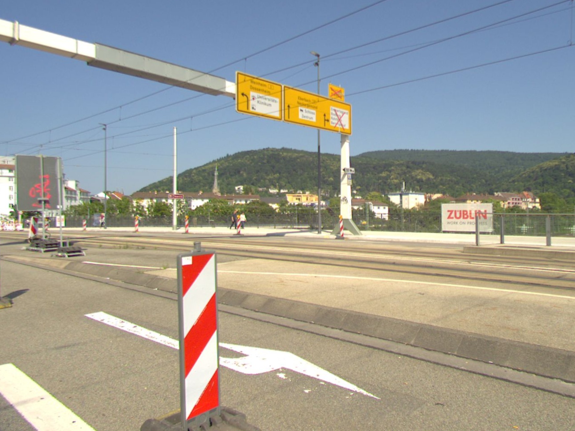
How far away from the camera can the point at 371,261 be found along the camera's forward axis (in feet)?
36.2

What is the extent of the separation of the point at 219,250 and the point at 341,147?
15.8 m

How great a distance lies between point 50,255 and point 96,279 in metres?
7.12

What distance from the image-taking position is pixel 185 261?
11.7m

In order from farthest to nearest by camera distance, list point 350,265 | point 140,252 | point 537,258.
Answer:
1. point 140,252
2. point 537,258
3. point 350,265

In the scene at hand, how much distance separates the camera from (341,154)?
95.0ft

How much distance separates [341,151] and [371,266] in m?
19.6

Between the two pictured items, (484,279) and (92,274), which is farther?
(92,274)

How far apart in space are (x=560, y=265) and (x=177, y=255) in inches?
406

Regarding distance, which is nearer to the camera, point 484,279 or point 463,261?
point 484,279

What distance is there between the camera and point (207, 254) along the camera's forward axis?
545 inches

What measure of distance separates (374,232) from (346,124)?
8.50 metres

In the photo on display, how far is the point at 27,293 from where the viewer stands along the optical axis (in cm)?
832

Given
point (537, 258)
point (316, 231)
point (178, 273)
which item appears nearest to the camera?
point (178, 273)

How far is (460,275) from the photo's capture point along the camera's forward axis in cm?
832

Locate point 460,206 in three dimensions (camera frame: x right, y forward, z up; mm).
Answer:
(11071, 27504, 562)

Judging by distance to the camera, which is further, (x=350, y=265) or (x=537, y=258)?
(x=537, y=258)

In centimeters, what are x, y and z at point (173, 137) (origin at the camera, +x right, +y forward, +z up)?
(-1085, 4442, 735)

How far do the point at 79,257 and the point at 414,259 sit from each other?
9.98 meters

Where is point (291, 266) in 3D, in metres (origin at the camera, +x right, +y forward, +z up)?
(0.10, 10.40, -1.13)

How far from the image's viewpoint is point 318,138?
101 ft

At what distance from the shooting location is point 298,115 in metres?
25.5

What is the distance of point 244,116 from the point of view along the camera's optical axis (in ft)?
75.0
